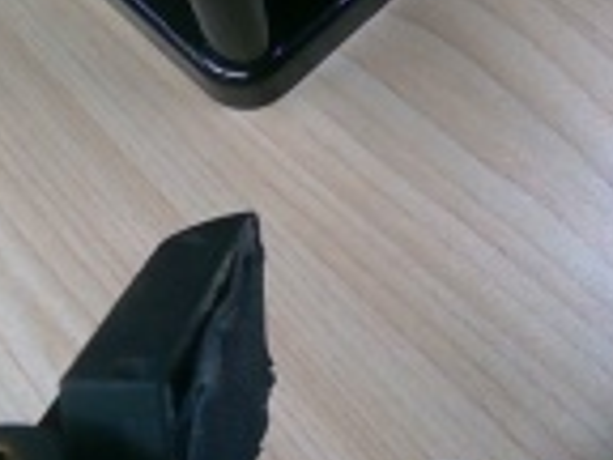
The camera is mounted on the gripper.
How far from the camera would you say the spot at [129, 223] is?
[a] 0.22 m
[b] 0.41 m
[a] 0.22 m
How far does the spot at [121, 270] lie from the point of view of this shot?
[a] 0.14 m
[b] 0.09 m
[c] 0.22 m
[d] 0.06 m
[c] 0.22 m
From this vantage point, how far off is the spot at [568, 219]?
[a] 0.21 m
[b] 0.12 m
[a] 0.21 m
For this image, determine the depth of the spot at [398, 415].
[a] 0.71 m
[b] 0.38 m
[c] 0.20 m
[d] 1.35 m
[c] 0.20 m
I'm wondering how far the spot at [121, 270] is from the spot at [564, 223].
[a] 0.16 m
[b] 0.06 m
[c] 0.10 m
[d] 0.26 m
[c] 0.10 m
